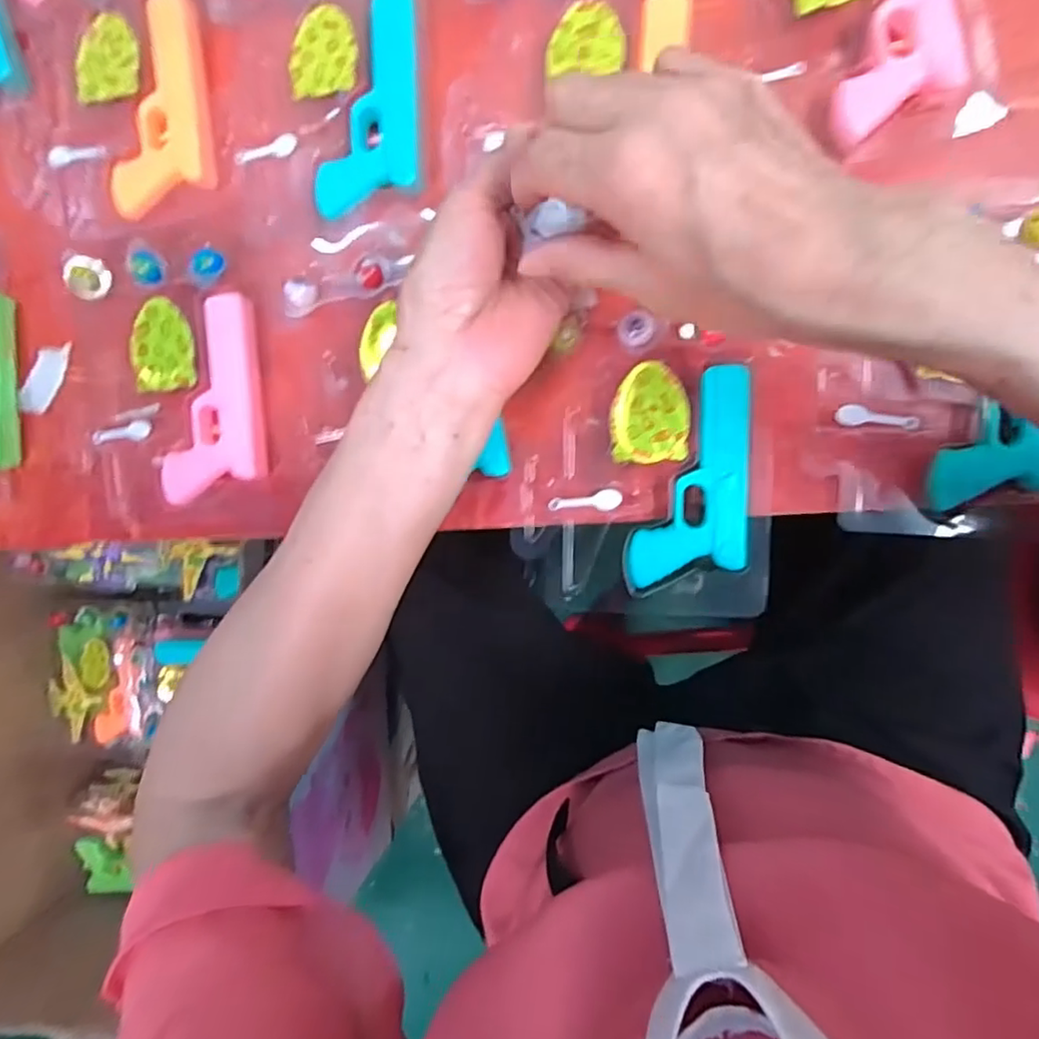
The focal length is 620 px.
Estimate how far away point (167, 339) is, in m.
0.365
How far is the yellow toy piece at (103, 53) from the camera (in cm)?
36.6
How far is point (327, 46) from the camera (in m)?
0.345
